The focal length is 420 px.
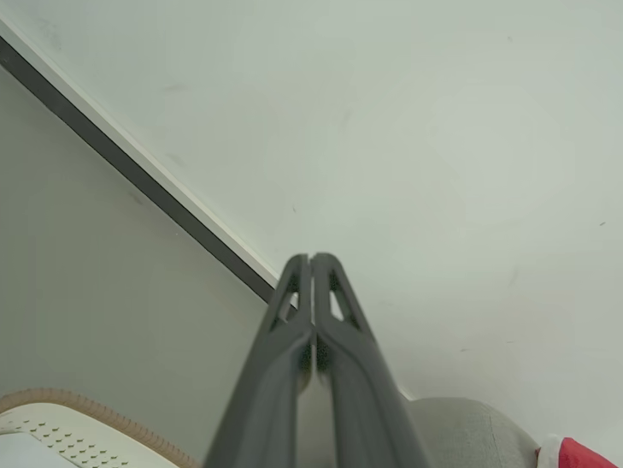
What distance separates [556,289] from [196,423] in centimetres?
67.0

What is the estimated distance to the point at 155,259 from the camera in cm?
70.0

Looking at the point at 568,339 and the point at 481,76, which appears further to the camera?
the point at 568,339

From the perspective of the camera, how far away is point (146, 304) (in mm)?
641

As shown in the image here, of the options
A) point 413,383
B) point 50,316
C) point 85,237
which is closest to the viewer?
point 50,316

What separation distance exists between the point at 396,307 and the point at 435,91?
0.43 meters

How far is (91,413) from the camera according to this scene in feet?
1.16

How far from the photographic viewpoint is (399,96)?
0.61m

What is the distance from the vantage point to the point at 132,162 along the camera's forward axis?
708mm

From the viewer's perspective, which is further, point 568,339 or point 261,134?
point 568,339

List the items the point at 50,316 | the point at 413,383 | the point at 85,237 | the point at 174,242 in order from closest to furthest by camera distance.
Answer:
the point at 50,316, the point at 85,237, the point at 174,242, the point at 413,383

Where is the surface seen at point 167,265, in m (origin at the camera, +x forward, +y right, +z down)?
(0.716, -0.249, 0.055)

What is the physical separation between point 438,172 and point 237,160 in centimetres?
33.0

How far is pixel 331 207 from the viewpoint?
727 millimetres

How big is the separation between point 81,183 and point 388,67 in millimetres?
508

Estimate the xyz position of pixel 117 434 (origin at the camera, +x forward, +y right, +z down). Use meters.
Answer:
(0.369, -0.176, 0.182)

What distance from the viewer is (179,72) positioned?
0.62 m

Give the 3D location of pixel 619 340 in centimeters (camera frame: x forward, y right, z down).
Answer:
(82.6, 61.5, 21.2)

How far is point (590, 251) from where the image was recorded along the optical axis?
0.72 meters

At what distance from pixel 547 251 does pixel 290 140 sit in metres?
0.49

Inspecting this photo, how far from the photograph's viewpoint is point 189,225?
2.540ft

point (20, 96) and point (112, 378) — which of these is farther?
point (20, 96)

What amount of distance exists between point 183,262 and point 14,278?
0.915ft
